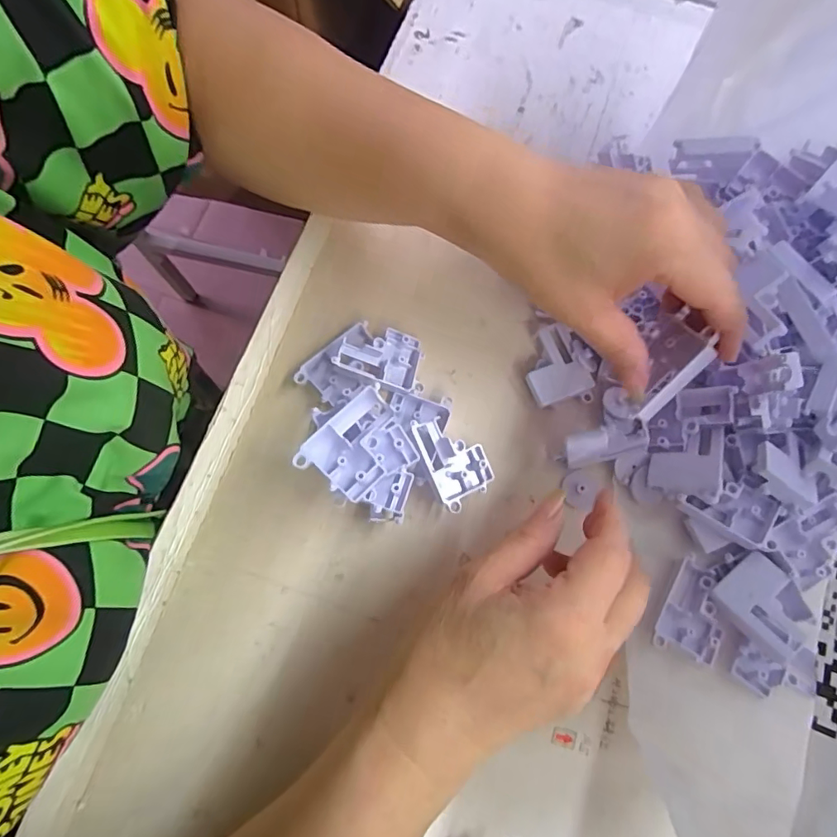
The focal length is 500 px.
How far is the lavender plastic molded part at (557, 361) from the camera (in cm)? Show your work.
Edge pixels: (554, 323), (554, 404)
Real size ≈ 4.8 cm
Size in the image = 404 − 323 = 81 px
Distance = focal length × real size ÷ size in the image = 500 × 4.8 ÷ 81 = 29.6 cm
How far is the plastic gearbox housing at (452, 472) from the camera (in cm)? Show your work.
Edge pixels: (416, 421), (456, 512)
Real size ≈ 5.6 cm
Size in the image = √((456 − 416)² + (512 − 421)²) = 99 px
Distance = focal length × real size ÷ size in the image = 500 × 5.6 ÷ 99 = 28.3 cm
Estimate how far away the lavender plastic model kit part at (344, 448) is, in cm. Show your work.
Edge pixels: (293, 465), (377, 390)
Real size ≈ 5.3 cm
Size in the image = √((377 − 293)² + (465 − 390)²) = 113 px
Distance = focal length × real size ÷ size in the image = 500 × 5.3 ÷ 113 = 23.5 cm
